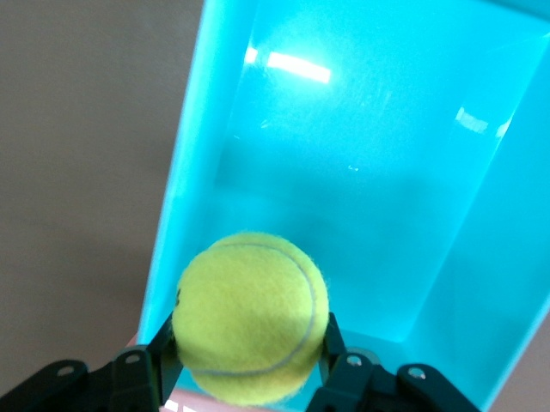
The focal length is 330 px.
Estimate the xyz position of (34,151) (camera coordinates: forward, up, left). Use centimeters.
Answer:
(26.9, 4.6, 19.8)

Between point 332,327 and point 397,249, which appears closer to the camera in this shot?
point 332,327

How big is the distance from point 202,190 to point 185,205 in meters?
0.039

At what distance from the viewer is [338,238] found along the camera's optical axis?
294mm

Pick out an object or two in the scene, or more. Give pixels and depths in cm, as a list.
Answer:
- ball (251, 318): 12.6 cm
- bin floor (369, 197): 28.4 cm

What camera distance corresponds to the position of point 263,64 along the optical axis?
0.252 meters

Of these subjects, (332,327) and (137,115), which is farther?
(137,115)

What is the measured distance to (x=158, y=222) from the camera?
0.941 ft

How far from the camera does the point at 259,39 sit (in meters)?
0.247

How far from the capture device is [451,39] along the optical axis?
24.9cm

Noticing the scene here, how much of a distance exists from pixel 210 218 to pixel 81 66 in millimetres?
154

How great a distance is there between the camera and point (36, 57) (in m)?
0.250

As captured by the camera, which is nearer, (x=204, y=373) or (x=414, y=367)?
(x=414, y=367)

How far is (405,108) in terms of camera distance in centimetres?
26.3

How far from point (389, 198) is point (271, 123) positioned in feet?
0.389

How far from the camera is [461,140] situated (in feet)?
0.887

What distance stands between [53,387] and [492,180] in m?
0.307

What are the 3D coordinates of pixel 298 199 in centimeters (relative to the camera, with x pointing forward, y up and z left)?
(28.3, 0.7, -1.8)
